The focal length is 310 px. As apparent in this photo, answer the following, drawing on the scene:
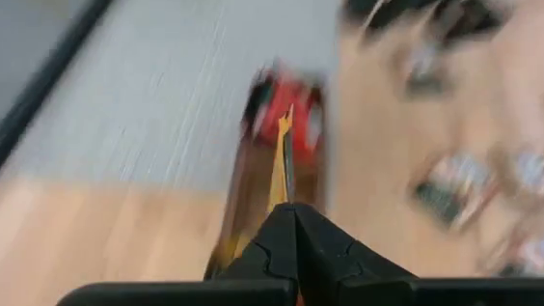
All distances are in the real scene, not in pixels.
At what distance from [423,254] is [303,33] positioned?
31.2 centimetres

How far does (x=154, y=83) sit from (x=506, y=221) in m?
0.41

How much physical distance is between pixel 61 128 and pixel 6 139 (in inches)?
2.27

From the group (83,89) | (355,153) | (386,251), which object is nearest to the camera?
(386,251)

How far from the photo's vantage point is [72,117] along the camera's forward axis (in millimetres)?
374

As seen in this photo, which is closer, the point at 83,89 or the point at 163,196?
the point at 163,196

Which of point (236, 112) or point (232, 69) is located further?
point (232, 69)

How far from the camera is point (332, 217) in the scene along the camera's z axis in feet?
0.95

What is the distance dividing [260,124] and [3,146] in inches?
12.35

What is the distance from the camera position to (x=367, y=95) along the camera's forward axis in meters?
0.37

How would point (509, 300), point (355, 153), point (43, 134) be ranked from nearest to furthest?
1. point (509, 300)
2. point (355, 153)
3. point (43, 134)

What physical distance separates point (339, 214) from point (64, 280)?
0.26 metres

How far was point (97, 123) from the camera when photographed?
366 millimetres

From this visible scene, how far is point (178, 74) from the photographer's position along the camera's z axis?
403 mm

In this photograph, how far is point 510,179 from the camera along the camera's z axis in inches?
11.53

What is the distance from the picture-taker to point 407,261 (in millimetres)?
265

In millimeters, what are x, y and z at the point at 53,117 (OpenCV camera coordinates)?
(-272, -45, 376)

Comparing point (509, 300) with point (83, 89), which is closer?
point (509, 300)

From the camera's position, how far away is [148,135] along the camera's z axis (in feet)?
1.16

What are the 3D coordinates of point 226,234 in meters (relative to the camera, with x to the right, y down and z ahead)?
(-0.035, 0.061, 0.233)

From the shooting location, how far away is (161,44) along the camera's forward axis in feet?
1.44

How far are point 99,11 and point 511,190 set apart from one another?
0.59 meters

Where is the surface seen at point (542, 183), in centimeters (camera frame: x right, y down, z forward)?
(24.6, 2.8, 29.0)
